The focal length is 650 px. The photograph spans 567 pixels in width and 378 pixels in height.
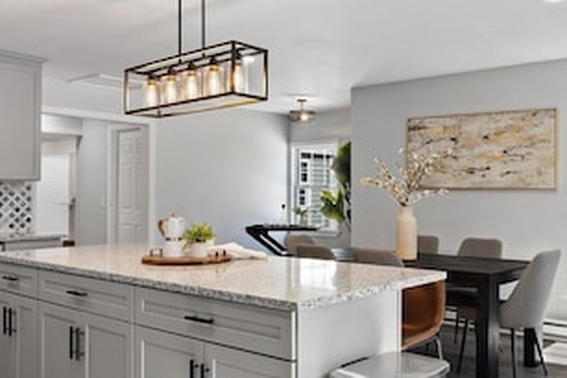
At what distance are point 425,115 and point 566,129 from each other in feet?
4.56

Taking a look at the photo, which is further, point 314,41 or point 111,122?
point 111,122

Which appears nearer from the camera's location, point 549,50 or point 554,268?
point 554,268

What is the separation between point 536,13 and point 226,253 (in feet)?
8.07

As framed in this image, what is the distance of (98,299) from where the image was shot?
303cm

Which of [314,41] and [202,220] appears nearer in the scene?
[314,41]

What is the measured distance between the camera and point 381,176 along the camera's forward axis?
20.7 feet

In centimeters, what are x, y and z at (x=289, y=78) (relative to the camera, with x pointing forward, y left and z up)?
(649, -7, 109)

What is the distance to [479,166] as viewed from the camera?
19.1 ft

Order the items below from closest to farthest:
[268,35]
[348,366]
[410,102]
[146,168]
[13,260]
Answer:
[348,366], [13,260], [268,35], [410,102], [146,168]

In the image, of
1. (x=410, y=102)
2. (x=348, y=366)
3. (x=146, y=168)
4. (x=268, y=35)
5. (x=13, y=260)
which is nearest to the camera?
(x=348, y=366)

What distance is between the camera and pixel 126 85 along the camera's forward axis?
3676 millimetres

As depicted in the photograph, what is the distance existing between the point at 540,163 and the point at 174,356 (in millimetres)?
3968

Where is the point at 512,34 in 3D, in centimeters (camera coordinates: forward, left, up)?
(454, -164, 111)

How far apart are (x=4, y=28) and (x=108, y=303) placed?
2.67 m

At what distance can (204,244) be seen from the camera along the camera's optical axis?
3.39 meters

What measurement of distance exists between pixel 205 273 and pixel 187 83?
104 cm

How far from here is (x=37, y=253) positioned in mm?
3802

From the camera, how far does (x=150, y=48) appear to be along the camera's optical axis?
5.31 meters

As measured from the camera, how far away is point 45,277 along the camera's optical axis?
3446 mm

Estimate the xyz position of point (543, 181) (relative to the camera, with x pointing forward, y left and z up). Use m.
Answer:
(5.41, -2.24, 0.06)

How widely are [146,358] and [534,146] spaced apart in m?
4.01

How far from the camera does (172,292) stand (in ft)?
8.63
